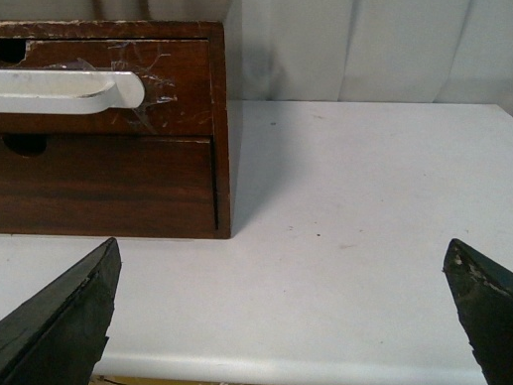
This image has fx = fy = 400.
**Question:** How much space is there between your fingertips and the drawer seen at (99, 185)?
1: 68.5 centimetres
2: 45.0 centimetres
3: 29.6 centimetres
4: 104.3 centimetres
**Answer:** 3

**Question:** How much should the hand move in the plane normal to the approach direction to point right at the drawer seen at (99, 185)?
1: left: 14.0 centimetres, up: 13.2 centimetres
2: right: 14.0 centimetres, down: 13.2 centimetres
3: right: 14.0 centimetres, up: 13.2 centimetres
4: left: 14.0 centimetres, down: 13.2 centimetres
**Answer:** 4

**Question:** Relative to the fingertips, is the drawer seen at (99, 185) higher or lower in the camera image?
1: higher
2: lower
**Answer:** 1

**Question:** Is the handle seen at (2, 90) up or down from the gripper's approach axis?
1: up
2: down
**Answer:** 2

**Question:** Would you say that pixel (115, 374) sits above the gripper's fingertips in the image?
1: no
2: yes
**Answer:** 1

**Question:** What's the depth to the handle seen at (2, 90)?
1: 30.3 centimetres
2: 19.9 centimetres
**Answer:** 1

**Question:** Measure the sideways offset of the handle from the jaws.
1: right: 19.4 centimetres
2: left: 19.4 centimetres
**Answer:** 2

